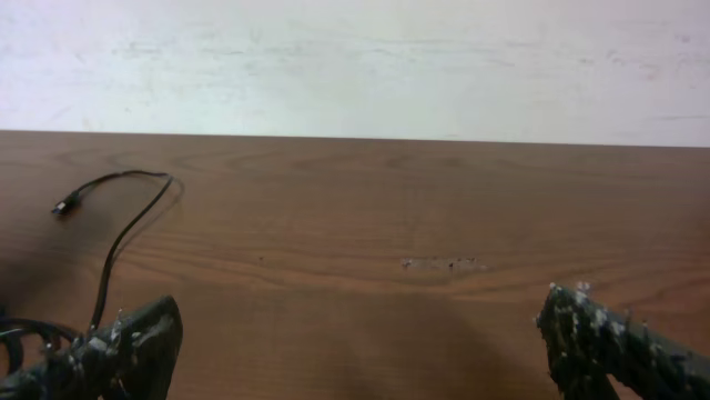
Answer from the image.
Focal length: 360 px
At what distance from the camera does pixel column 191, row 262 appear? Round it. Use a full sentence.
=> Along the camera's viewing axis, pixel column 191, row 262 is 14 in out.
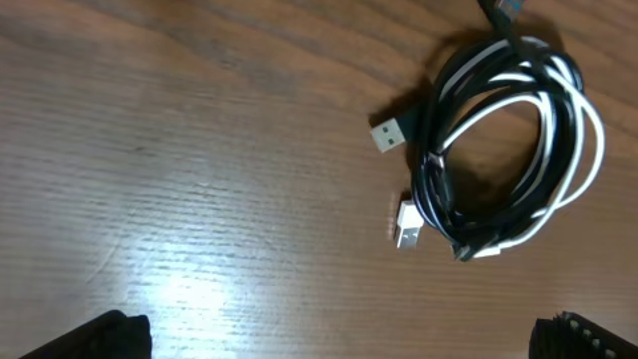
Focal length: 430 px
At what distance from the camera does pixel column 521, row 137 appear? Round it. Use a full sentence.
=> Along the camera's viewing axis, pixel column 521, row 137 is 9 in out.
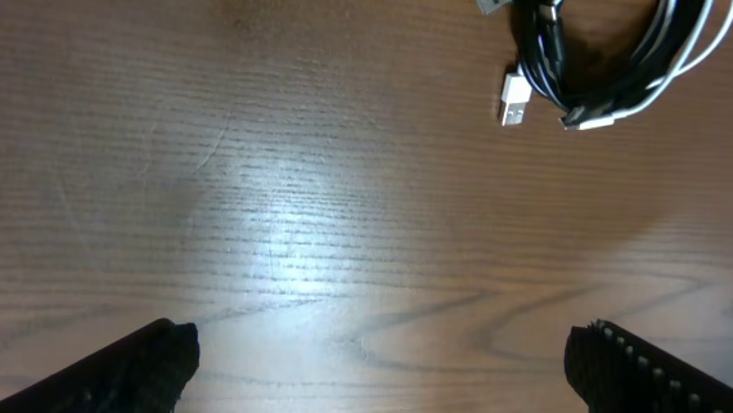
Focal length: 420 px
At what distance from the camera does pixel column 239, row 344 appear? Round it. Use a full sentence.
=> Along the camera's viewing axis, pixel column 239, row 344 is 10 in out.
